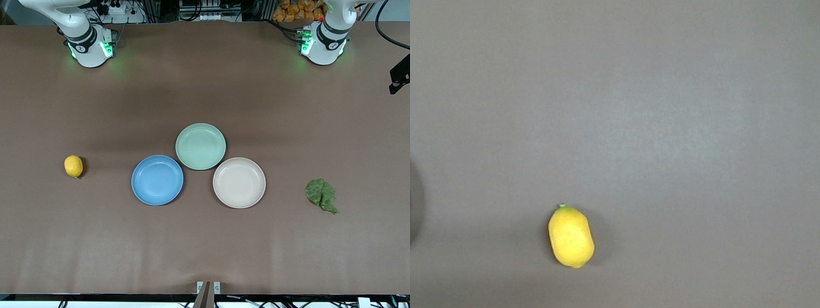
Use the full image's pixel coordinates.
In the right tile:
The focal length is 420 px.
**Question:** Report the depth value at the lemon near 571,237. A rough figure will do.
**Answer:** 57 cm

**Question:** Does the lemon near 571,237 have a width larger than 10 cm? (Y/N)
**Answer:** N

